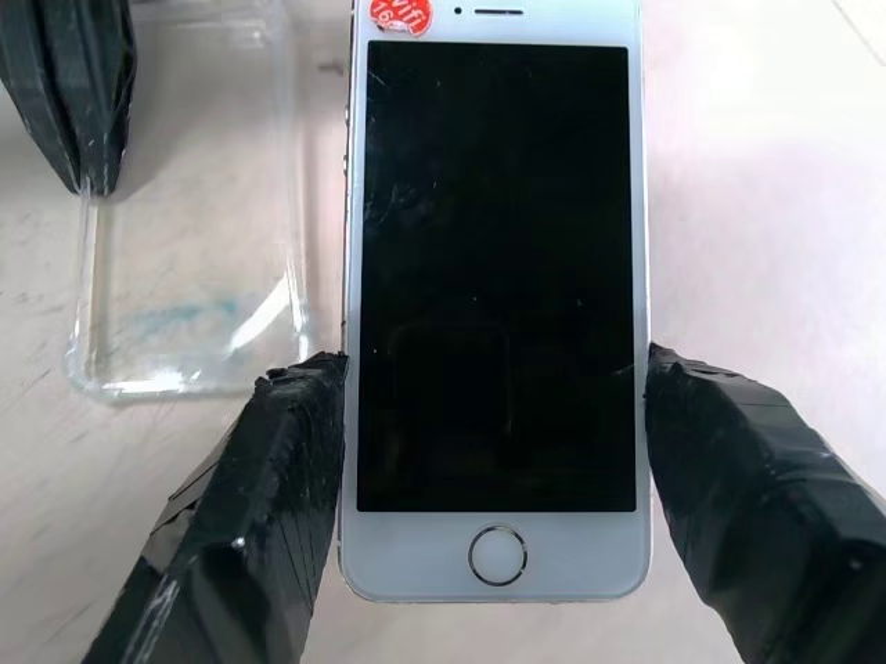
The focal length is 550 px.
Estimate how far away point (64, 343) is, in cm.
13.9
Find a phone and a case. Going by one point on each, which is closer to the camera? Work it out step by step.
Phone: at (496, 278), depth ≈ 9.6 cm
Case: at (194, 263), depth ≈ 15.0 cm
Compare the depths: 9.6 < 15.0
Answer: phone
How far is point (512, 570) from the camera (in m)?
0.091
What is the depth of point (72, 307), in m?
0.142
